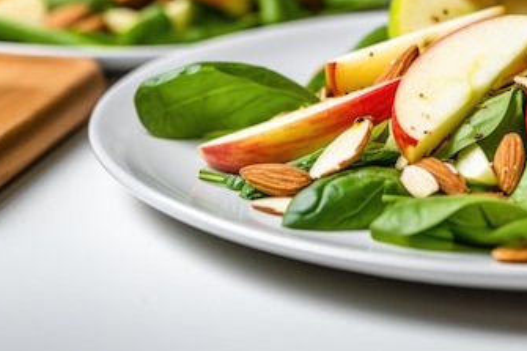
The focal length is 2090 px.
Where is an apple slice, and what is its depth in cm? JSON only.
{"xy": [298, 129], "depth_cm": 65.8}
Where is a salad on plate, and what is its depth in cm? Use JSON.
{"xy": [493, 133], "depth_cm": 63.9}
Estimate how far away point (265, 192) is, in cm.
63.4
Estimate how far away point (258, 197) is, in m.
0.637
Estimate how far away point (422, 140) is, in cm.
63.4
